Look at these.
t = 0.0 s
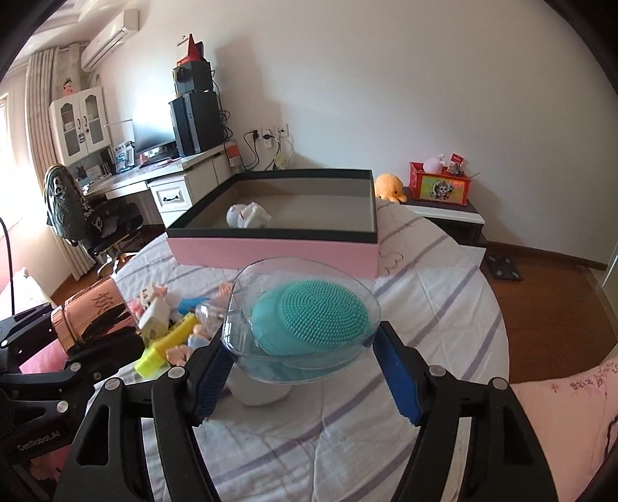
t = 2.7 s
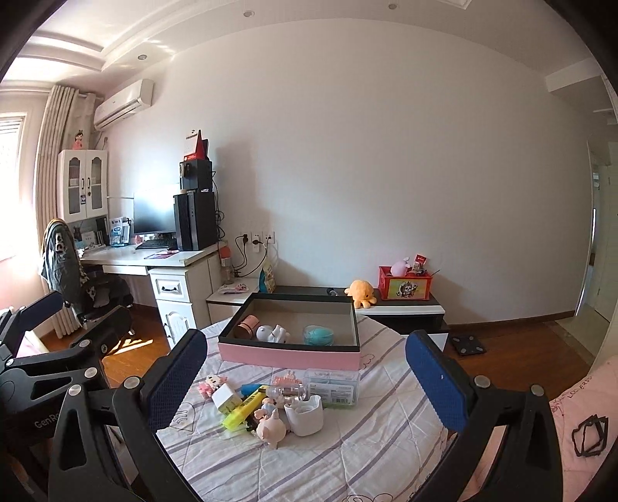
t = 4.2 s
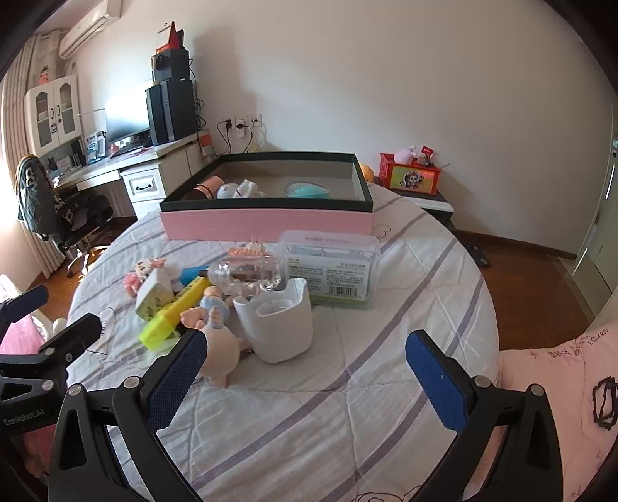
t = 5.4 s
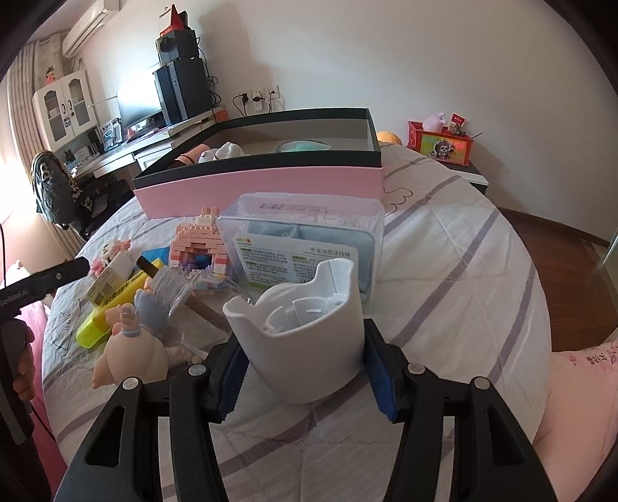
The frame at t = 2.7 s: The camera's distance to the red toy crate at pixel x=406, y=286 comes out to 1394 mm.
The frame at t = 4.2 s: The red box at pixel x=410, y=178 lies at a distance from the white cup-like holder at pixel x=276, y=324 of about 1285 mm.
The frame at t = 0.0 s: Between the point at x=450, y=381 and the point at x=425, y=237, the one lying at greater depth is the point at x=425, y=237.
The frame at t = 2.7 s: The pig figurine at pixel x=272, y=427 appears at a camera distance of 261 mm.
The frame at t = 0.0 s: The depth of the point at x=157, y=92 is 1199 mm.
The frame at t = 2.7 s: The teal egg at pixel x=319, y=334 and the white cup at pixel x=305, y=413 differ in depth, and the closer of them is the white cup.
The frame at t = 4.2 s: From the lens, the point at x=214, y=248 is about 289 mm away.
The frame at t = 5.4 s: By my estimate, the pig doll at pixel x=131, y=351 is 89 mm from the camera.
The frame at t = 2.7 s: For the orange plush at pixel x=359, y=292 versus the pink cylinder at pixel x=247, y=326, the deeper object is the orange plush.
